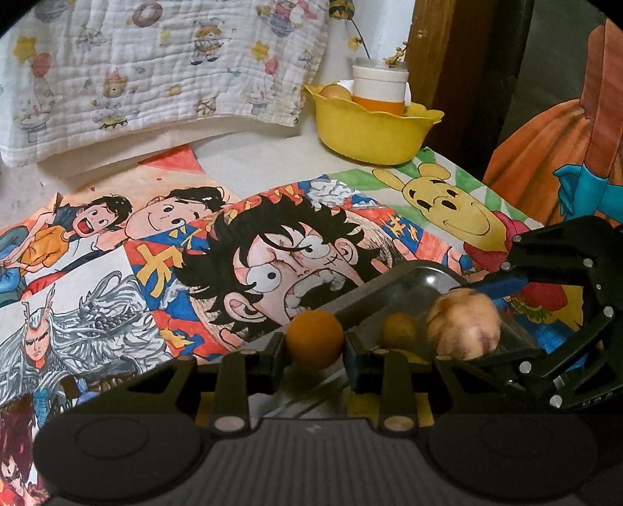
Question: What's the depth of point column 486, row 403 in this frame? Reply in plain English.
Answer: Looks like 6 cm.

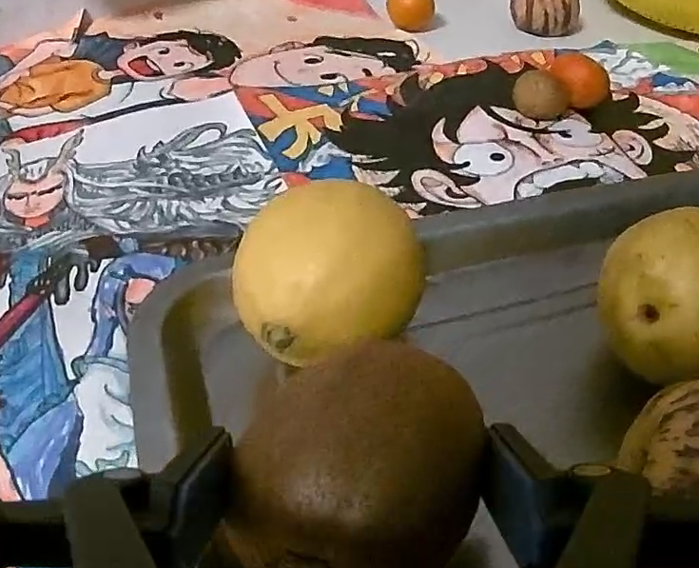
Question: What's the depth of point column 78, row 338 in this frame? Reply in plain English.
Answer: Looks like 22 cm.

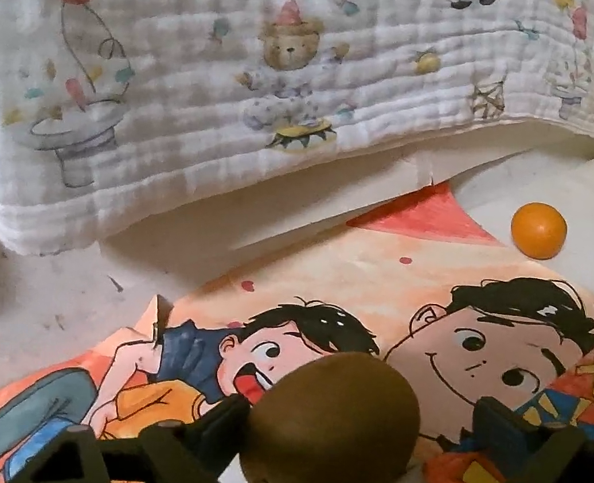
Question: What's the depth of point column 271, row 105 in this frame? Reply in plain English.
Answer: Looks like 19 cm.

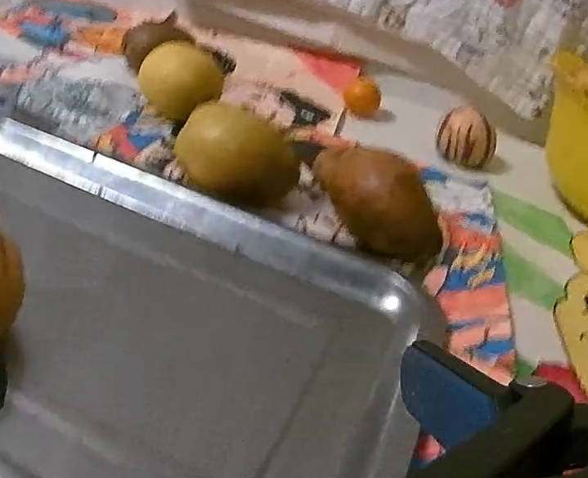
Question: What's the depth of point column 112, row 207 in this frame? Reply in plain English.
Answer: Looks like 32 cm.

